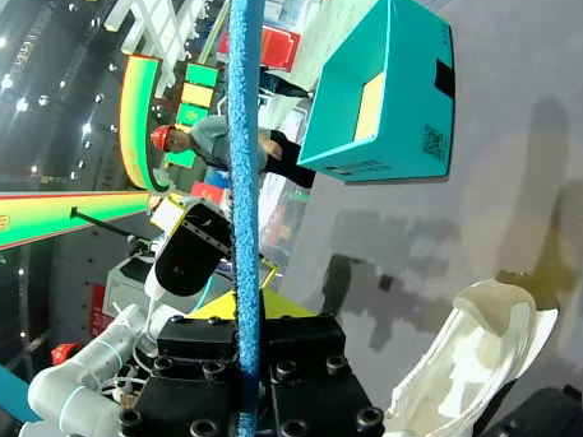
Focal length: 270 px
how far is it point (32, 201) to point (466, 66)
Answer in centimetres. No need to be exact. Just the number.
695

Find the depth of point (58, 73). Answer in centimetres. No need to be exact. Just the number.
340

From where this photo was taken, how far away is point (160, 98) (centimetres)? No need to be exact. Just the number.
648

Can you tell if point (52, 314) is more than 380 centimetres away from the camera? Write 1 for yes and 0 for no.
1

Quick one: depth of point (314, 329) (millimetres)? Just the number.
83

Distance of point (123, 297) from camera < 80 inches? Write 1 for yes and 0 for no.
0

